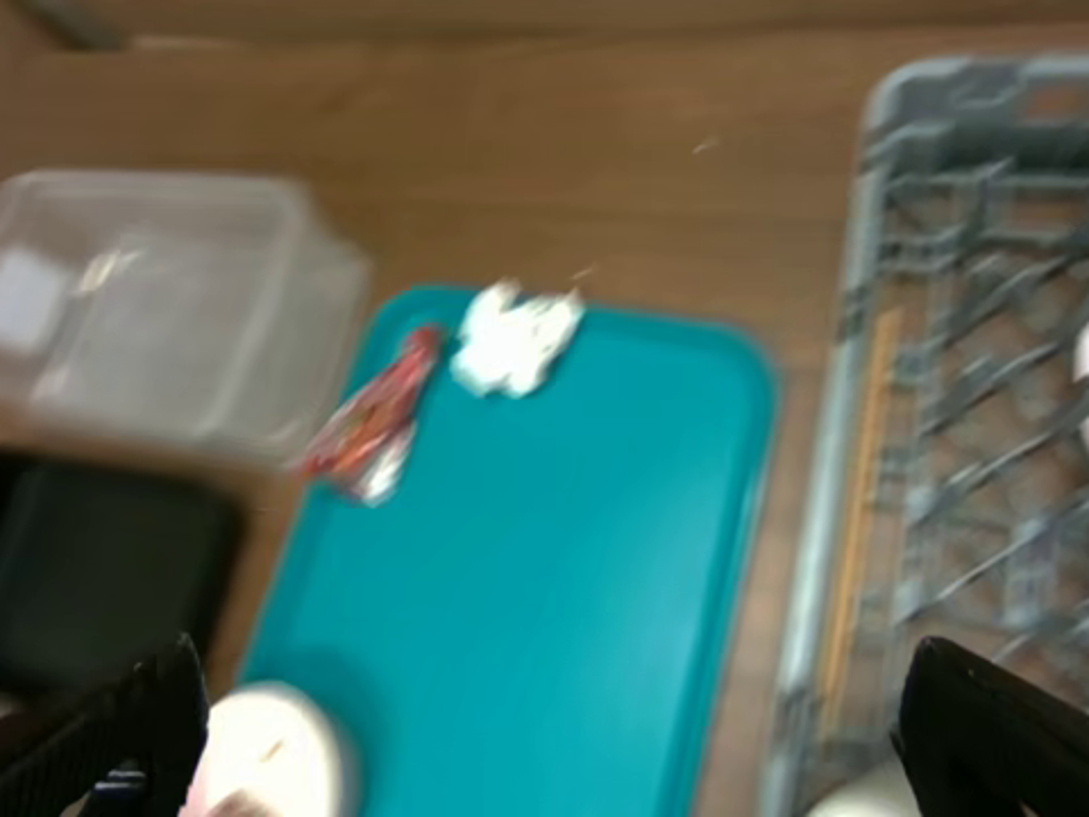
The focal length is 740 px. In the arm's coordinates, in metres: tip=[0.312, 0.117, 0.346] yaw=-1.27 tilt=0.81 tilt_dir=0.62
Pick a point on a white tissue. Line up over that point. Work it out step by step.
White tissue: at (513, 337)
Going straight down, the gripper lands at: (745, 661)
Offset right in the image ≈ -0.131 m
Offset up in the image ≈ 0.202 m
Image right, in the arm's axes = (cos(yaw), sin(yaw)) = (cos(-1.27), sin(-1.27)) = (0.296, -0.955)
Image up, in the arm's axes = (-sin(yaw), cos(yaw)) = (0.955, 0.296)
Move = offset right × image right + offset up × image up = -0.131 × (0.296, -0.955) + 0.202 × (0.955, 0.296) = (0.154, 0.185) m
Target = tip + move = (0.312, 0.117) + (0.154, 0.185) = (0.466, 0.302) m
Distance to move = √(0.154² + 0.185²) = 0.241 m
Lined up already (within 0.02 m)? 0.241 ≥ 0.02, so no
